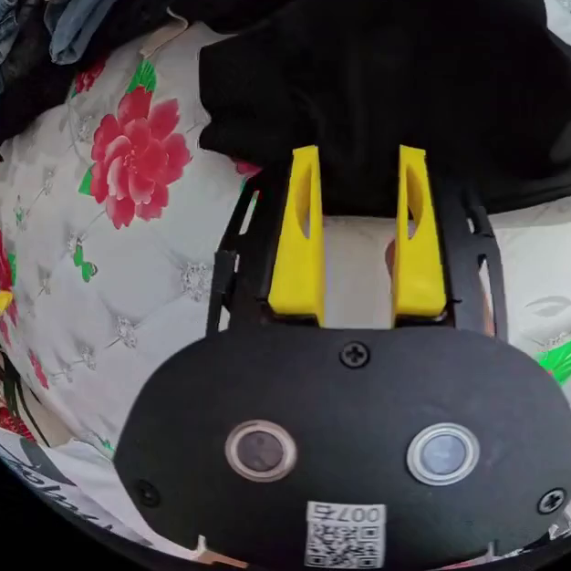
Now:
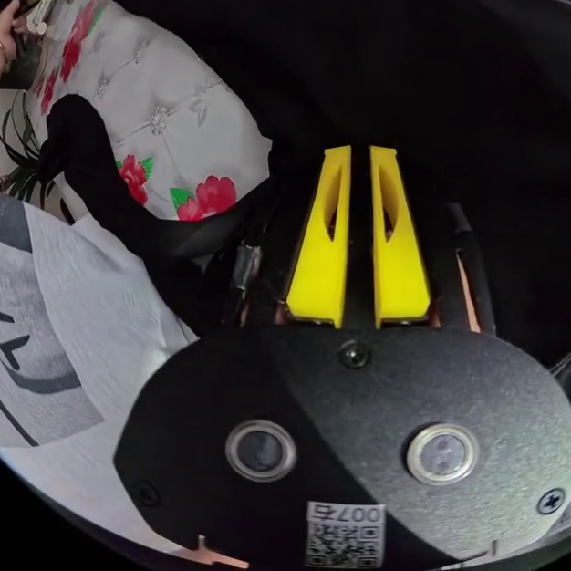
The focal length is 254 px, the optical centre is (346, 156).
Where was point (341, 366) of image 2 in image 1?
on the gripper
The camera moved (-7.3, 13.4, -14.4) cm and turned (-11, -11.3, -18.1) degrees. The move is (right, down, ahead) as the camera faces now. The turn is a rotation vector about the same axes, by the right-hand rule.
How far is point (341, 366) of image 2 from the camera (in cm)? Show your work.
Same point in image 1: it moves with the camera, so can't triangulate
Depth ≈ 4.2 cm
